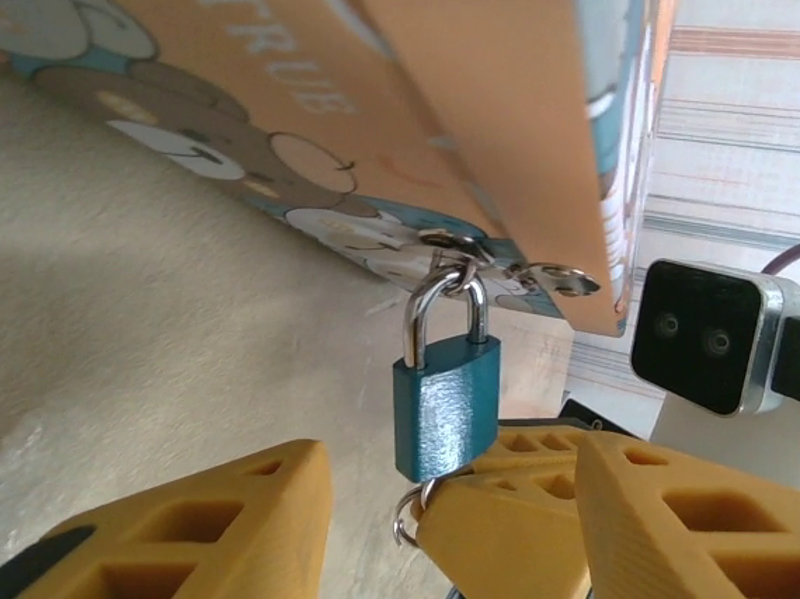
**For the TCP to reach the box located at (463,80), what translation is needed in the TCP frame in cm? Use signs: + is right and down and forward.**
[0.1, -6.4, -1.4]

